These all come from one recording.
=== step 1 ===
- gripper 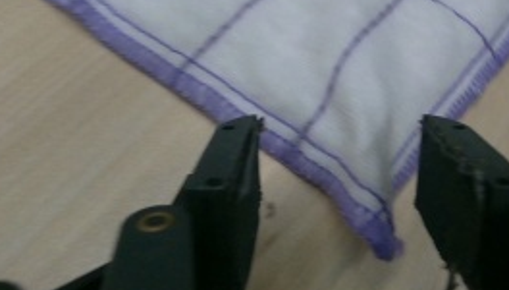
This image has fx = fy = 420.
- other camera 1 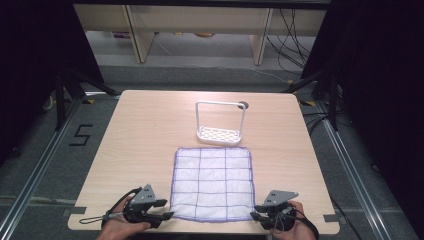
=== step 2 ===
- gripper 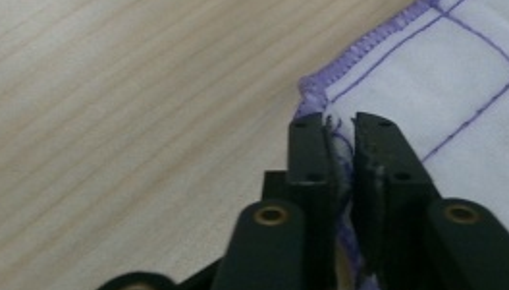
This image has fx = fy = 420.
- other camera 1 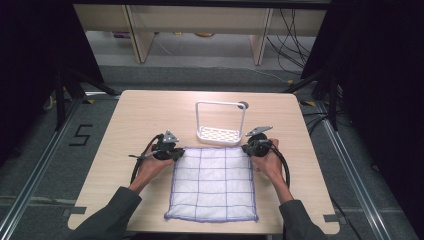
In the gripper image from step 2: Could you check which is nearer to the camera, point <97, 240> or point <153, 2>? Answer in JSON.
{"answer": "point <97, 240>"}
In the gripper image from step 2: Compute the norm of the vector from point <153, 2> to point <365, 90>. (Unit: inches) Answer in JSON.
{"answer_in": 3.3}
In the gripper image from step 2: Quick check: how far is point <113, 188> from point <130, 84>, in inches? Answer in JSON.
{"answer_in": 1.4}
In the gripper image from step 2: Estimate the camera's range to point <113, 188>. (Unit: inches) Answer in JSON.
{"answer_in": 5.0}
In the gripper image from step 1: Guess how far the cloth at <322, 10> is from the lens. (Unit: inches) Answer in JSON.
{"answer_in": 6.1}
